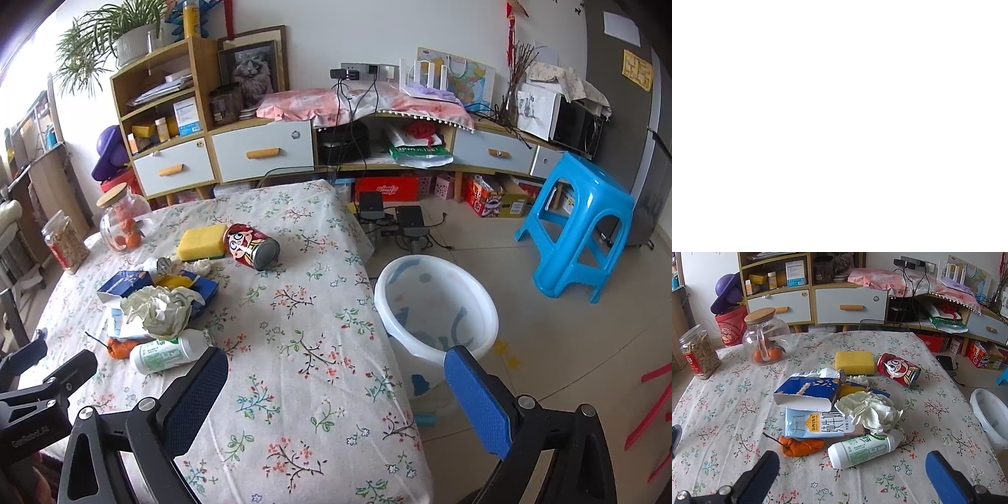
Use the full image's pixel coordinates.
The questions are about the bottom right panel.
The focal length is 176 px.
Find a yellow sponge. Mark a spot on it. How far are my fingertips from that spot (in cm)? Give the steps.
Where the fingertips would meet: pixel (851, 449), depth ~ 13.1 cm
Yellow sponge: pixel (855, 362), depth ~ 37.2 cm
Forward = object depth - fingertip depth = 37.2 - 13.1 = 24.1 cm
Right of the fingertips ~ 0.8 cm
Down from the fingertips ~ -12.2 cm
Total distance = sqrt(forward**2 + right**2 + down**2) = sqrt(24.1**2 + 0.8**2 + (-12.2)**2) = 27.0 cm
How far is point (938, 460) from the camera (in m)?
0.094
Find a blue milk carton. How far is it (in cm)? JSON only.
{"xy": [817, 423], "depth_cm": 25.4}
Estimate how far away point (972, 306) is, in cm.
75.1
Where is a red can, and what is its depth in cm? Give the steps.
Position in the image: (898, 369)
Opposite edges: (878, 359), (917, 379)
Size in the image = sqrt((917 - 878)**2 + (379 - 359)**2) = 44 px
Physical size ~ 9.2 cm
Distance from the camera = focal length * physical size / size in the image = 176 * 9.2 / 44 = 36.8 cm
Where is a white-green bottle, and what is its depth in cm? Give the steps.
Position in the image: (864, 448)
Opposite edges: (862, 435), (869, 460)
Size in the image = sqrt((869 - 862)**2 + (460 - 435)**2) = 26 px
Physical size ~ 3.7 cm
Distance from the camera = focal length * physical size / size in the image = 176 * 3.7 / 26 = 25.0 cm
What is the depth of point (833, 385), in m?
0.249
